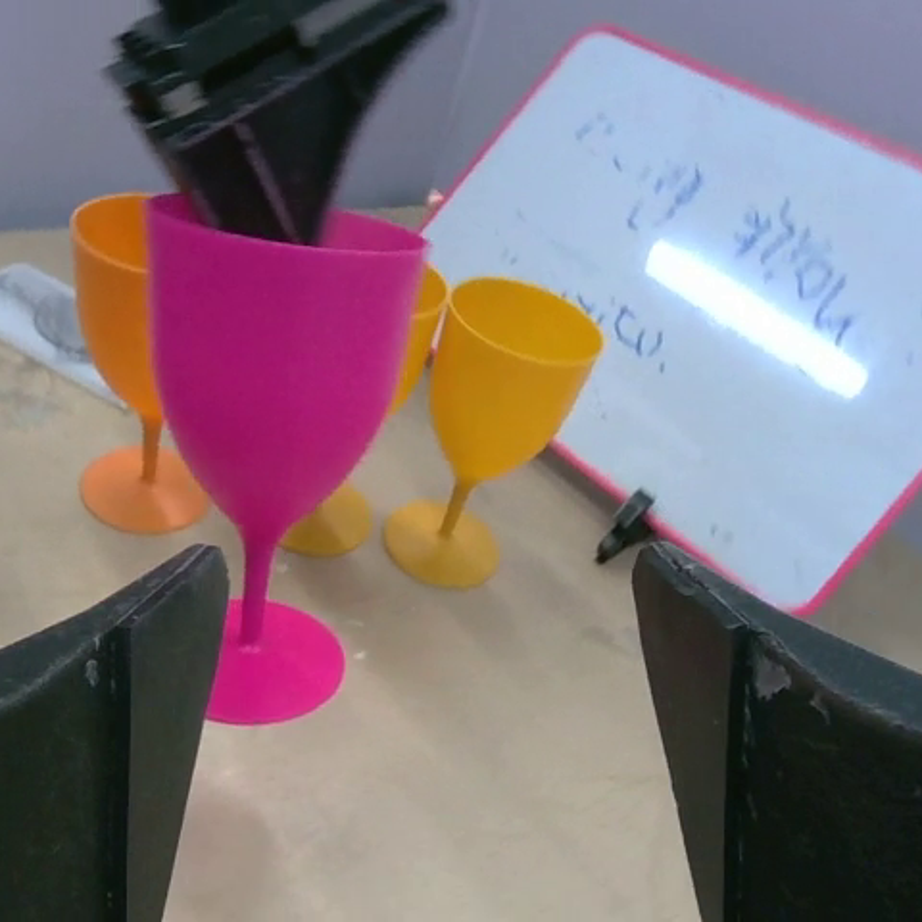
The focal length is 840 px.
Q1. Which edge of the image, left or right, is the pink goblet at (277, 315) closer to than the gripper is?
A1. left

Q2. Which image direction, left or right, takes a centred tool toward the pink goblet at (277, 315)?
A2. left

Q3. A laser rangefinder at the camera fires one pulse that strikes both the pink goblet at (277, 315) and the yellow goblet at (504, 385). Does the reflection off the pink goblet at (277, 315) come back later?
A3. no

